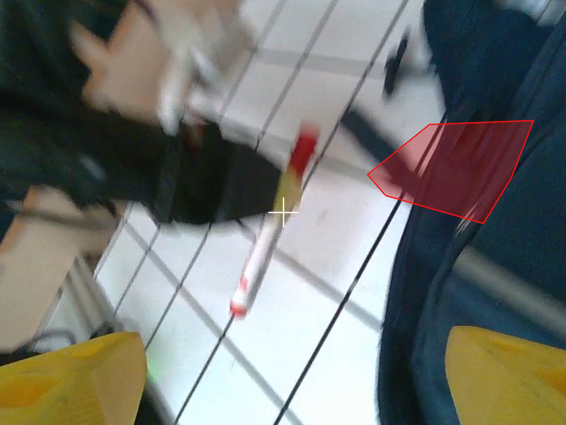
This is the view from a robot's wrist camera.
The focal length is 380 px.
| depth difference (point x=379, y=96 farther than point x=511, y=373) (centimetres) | 28.5 |
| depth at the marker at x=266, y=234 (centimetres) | 29.1 |
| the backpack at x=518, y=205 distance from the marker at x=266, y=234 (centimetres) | 16.7 |
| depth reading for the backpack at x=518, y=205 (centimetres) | 18.5 |
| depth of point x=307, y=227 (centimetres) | 35.6 |
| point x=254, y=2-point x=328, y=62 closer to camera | point x=328, y=62 |
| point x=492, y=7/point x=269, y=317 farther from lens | point x=269, y=317 |
